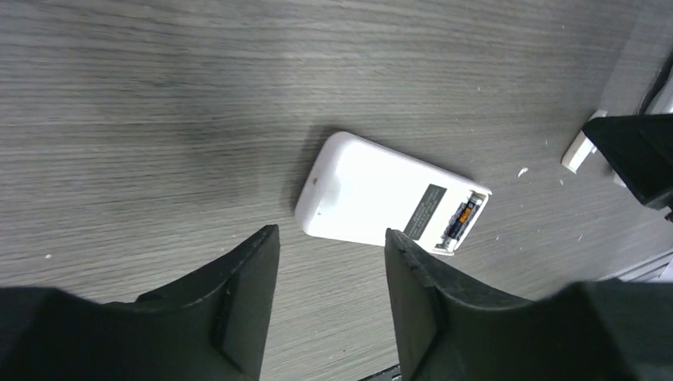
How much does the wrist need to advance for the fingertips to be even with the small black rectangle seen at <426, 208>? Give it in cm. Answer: 4.0 centimetres
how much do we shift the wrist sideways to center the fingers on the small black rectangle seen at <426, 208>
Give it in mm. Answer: right by 56 millimetres
